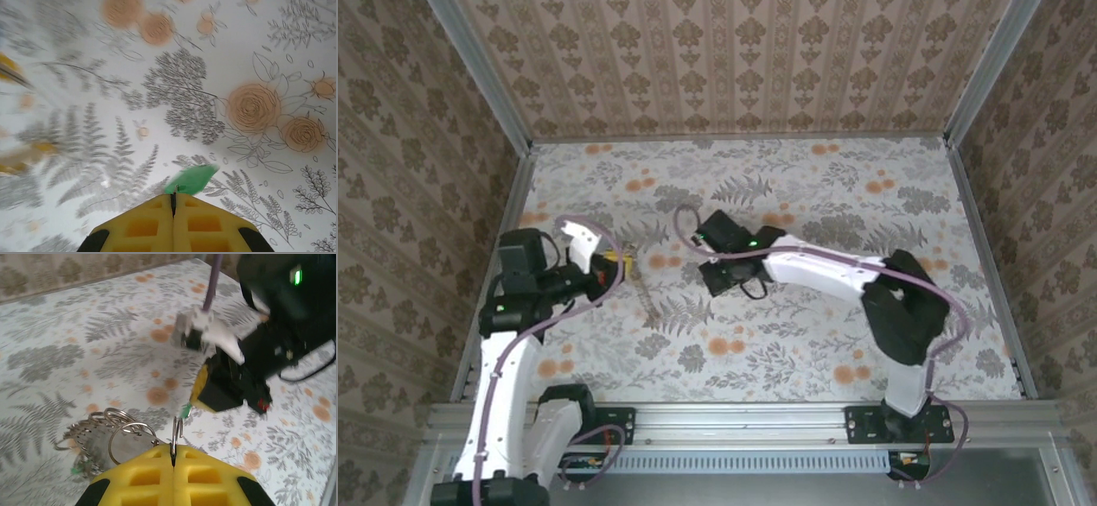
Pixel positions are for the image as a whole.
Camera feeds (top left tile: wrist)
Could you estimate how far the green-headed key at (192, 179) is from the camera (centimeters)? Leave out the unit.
17.0
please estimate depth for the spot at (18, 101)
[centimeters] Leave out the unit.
20.8
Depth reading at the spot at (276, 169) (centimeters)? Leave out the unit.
15.9
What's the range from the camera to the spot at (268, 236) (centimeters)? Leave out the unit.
15.9
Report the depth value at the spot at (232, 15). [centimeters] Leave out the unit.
16.9
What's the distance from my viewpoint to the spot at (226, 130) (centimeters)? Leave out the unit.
16.7
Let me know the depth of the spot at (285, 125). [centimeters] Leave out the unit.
15.9
